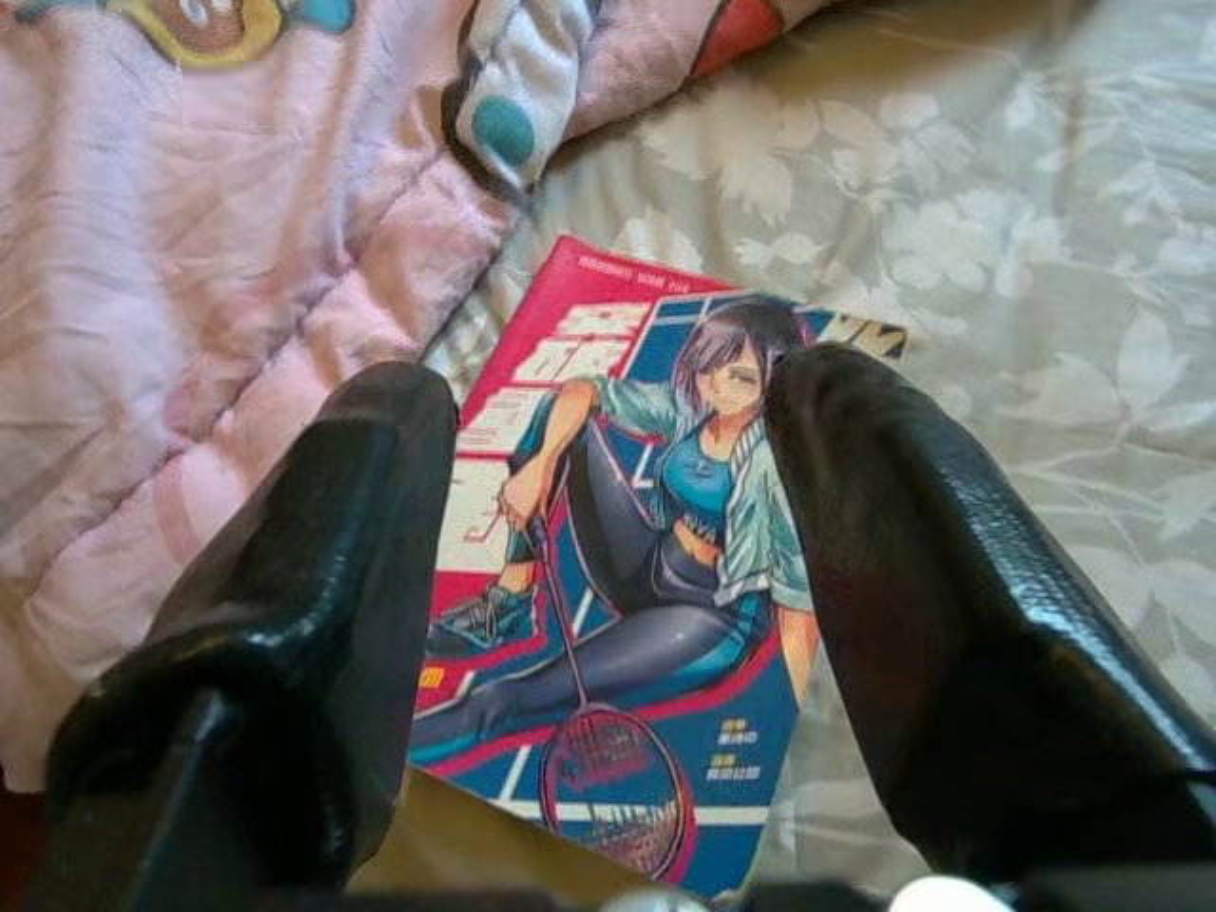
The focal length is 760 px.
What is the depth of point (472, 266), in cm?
29.0
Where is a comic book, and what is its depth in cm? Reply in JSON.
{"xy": [622, 641], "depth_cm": 23.1}
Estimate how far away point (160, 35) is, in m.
0.298
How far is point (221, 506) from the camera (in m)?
0.240
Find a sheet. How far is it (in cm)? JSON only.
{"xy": [981, 175], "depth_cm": 33.1}
